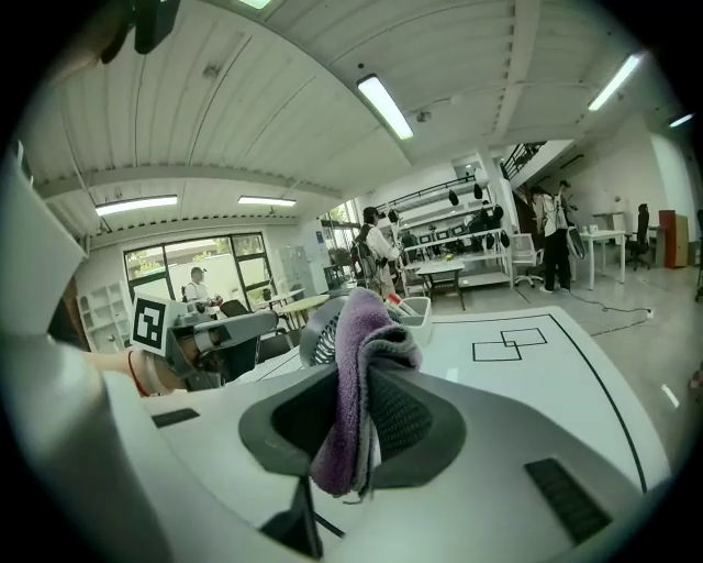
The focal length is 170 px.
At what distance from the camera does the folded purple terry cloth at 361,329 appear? Close to 0.3 ft.
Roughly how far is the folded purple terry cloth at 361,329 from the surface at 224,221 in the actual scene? Close to 15.8 ft.
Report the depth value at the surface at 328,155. 7.9 ft, roughly.
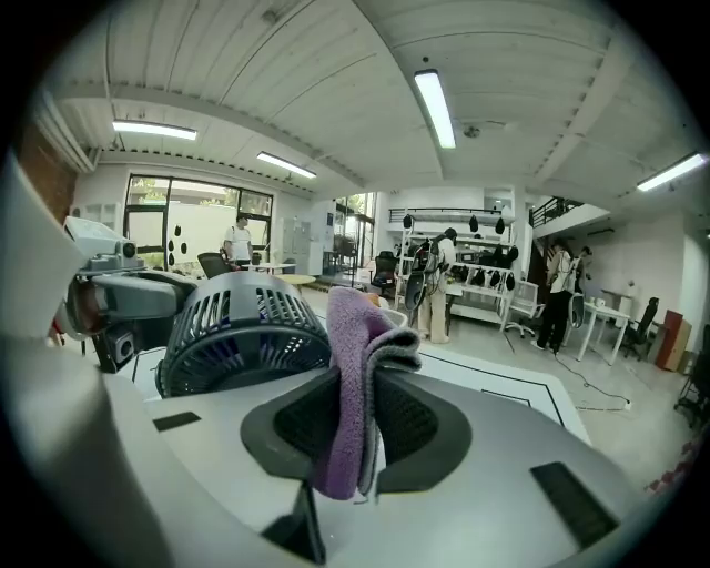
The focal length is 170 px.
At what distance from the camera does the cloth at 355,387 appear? Close to 0.3 ft.
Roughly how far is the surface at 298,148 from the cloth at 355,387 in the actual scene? Close to 11.1 ft.
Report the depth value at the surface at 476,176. 8.2 ft, roughly.
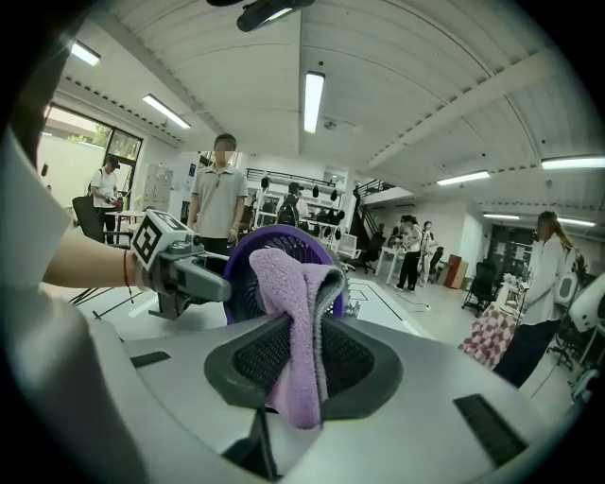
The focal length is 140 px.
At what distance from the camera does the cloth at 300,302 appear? Close to 0.3 ft.
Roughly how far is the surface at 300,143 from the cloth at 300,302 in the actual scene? Close to 12.8 ft.
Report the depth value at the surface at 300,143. 10.1 ft, roughly.
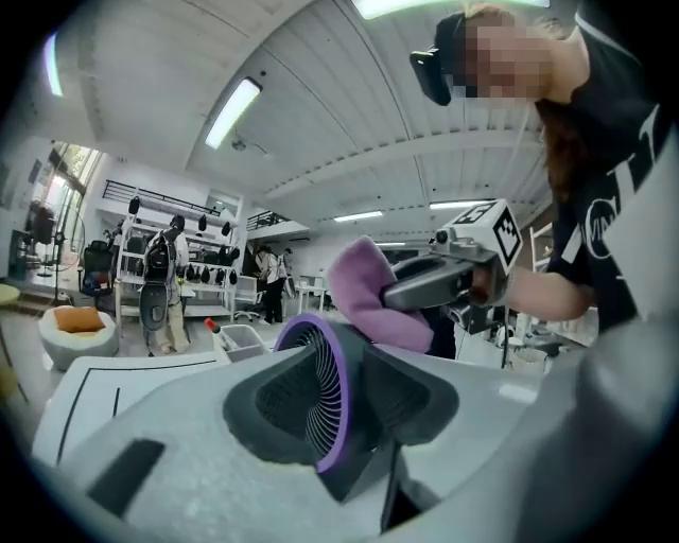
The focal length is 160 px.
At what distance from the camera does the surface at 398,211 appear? Close to 12.6 ft.
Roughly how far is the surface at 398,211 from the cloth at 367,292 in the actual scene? Close to 13.9 ft.
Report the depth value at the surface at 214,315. 8.6 ft, roughly.
